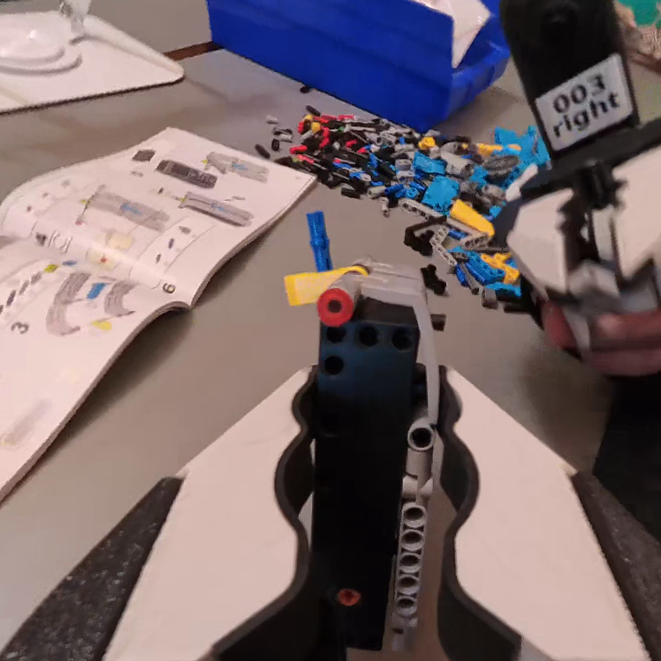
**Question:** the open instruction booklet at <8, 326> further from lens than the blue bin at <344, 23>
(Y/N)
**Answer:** N

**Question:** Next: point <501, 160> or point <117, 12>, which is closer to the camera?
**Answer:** Of point <501, 160> and point <117, 12>, the one in front from the camera's view is point <501, 160>.

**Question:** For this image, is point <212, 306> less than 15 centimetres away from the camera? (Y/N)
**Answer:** N

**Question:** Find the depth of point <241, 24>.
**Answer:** The range from the camera to point <241, 24> is 59.1 centimetres.

